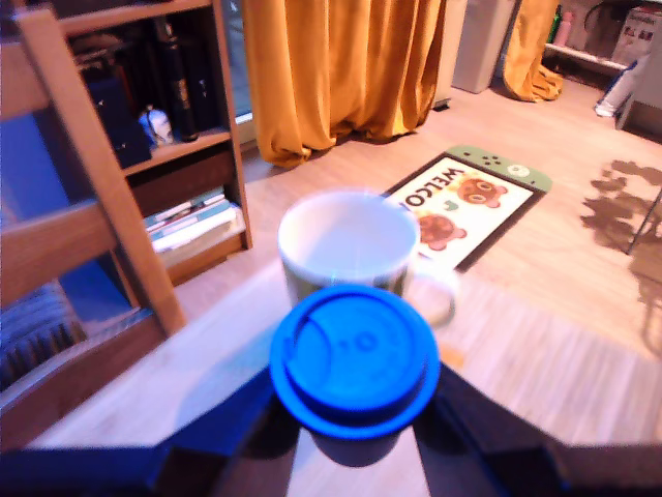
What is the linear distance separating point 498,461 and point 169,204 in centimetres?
127.7

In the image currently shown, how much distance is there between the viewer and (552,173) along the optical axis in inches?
74.85

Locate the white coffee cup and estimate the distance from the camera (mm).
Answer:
(347, 243), 319 mm

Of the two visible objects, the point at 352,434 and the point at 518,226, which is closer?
the point at 352,434

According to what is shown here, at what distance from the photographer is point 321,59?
5.350 feet

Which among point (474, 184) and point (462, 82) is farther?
point (462, 82)

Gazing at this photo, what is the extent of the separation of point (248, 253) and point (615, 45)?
243.7cm

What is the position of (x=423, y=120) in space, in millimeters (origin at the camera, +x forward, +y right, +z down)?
(2186, 417, -618)

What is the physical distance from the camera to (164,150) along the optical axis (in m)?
1.165

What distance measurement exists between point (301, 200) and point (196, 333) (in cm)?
142.8

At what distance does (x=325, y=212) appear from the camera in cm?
30.4

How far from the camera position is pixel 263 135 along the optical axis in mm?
1735

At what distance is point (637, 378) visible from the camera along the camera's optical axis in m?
0.291

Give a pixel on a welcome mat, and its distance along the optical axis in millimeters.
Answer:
(459,198), 1736 millimeters

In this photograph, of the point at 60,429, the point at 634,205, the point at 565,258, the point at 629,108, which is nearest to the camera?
the point at 60,429

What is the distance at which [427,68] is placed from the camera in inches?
80.75

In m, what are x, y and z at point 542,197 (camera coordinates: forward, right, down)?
(1.766, 0.784, -0.209)

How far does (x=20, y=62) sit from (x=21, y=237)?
0.441 ft

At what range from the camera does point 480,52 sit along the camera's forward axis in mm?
2477

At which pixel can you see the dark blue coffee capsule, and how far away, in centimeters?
[355, 357], 9.7 centimeters
